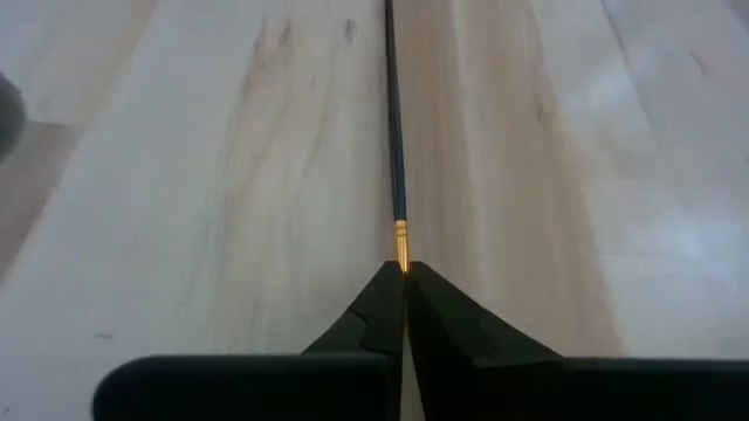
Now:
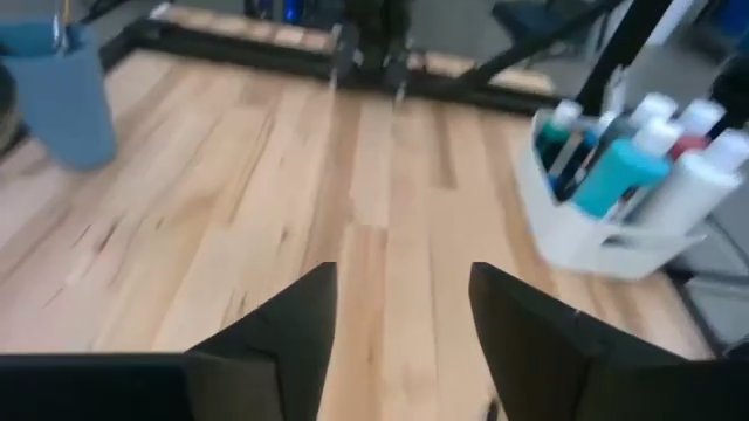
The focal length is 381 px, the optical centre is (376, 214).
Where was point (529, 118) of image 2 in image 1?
out of view
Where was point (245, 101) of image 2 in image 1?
out of view
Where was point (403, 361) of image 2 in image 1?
[593, 126]
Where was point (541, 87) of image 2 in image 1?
out of view
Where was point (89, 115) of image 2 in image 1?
out of view
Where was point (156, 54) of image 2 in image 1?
out of view
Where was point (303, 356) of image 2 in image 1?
on the gripper
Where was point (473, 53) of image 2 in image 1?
out of view
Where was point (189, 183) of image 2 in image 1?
out of view
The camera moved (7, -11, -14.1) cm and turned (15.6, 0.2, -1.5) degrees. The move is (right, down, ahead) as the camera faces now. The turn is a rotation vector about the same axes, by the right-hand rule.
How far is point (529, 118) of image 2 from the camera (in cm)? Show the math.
In image 1: out of view, so can't triangulate
Depth by eye ~ 62.8 cm
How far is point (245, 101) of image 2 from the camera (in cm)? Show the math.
In image 1: out of view, so can't triangulate
Depth by eye ~ 52.6 cm
